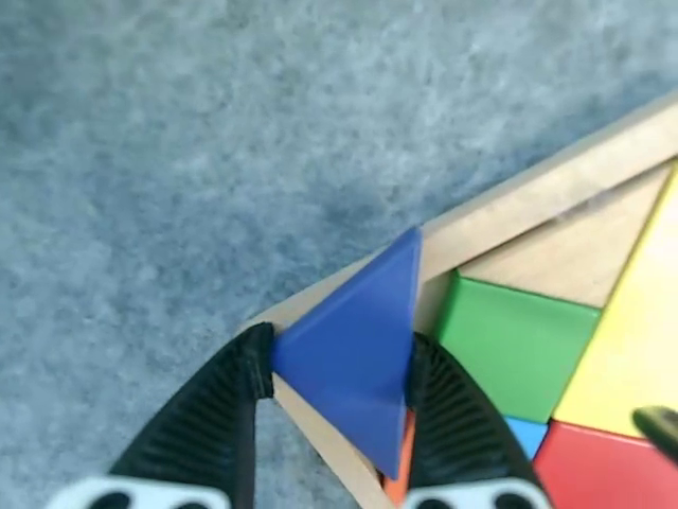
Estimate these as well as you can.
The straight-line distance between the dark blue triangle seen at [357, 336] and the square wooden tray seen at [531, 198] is 4.9 centimetres.
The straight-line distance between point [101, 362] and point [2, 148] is 6.1 centimetres.
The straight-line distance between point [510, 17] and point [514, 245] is 4.8 centimetres.
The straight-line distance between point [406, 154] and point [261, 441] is 9.5 centimetres.
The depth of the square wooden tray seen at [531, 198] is 10.6 centimetres.
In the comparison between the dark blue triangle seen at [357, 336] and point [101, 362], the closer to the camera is the dark blue triangle seen at [357, 336].
